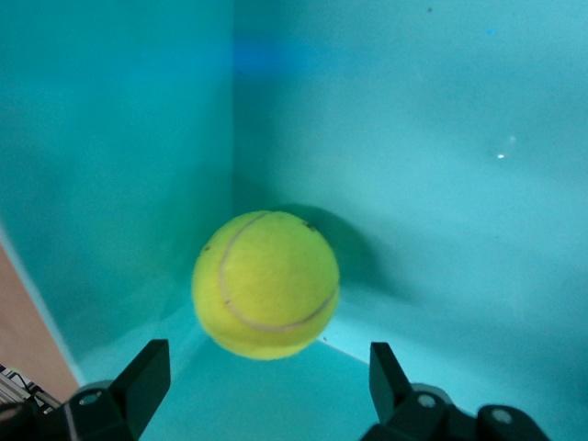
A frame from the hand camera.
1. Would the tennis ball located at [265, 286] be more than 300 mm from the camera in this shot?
no
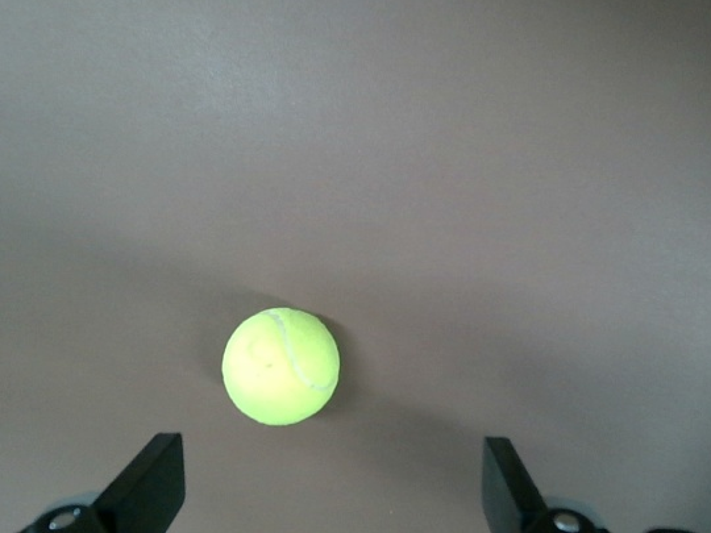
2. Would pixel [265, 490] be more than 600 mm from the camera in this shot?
no
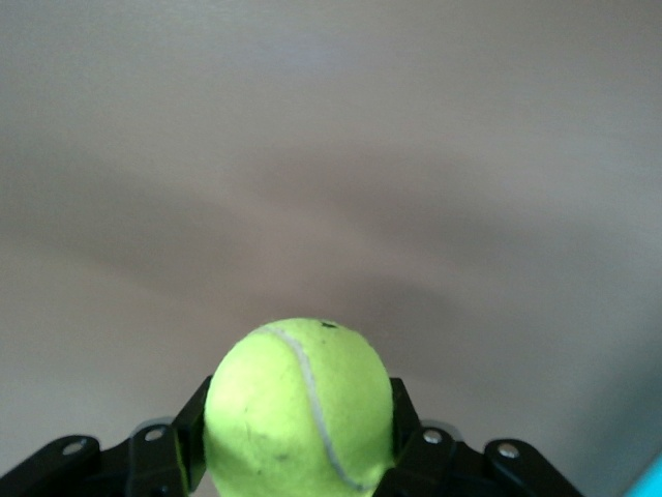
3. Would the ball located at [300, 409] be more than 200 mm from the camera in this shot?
no
